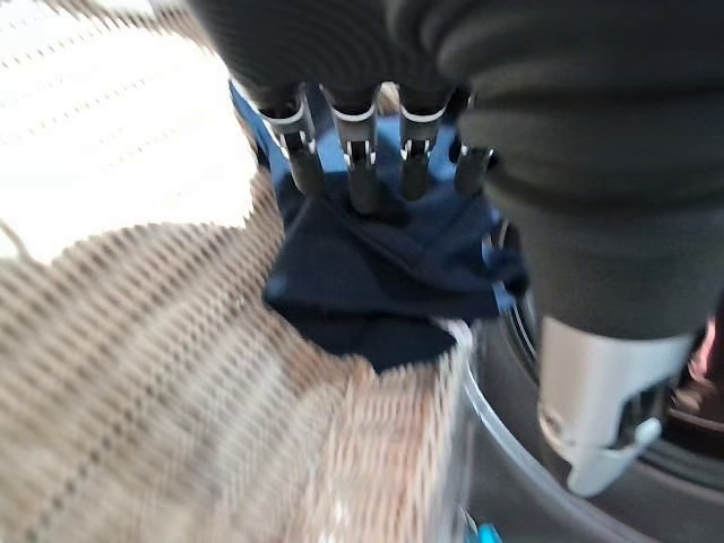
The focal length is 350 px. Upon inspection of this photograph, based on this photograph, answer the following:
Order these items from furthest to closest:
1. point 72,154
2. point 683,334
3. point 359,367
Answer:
point 359,367 > point 72,154 > point 683,334

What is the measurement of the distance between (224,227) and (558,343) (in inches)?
7.51

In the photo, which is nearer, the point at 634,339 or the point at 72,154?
the point at 634,339

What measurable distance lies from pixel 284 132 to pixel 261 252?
0.10 meters

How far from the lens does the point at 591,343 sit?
7.2cm

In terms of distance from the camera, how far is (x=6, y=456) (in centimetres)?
12.6

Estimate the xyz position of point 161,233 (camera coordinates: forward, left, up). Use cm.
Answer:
(18.4, 10.8, 3.0)

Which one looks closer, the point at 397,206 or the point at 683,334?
the point at 683,334

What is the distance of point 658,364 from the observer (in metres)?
0.07

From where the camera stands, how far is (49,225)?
0.496 feet

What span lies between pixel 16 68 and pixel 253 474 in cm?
22.3

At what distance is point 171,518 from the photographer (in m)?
0.16

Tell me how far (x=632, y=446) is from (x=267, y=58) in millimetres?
119

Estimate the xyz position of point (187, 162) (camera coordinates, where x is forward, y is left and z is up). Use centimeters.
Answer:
(20.3, 10.4, 7.4)

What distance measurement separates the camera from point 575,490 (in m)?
0.10

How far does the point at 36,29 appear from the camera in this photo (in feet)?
0.53

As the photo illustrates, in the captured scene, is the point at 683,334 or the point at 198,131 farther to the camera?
the point at 198,131

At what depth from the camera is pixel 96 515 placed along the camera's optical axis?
0.14 metres

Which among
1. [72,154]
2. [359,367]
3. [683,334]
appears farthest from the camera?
[359,367]

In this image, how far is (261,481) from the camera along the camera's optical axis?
19.8cm

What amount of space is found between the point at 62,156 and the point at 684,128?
216 millimetres

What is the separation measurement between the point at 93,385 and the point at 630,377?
18.8 centimetres

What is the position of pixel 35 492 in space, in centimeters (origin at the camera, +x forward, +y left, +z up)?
(13.0, 12.4, -7.5)
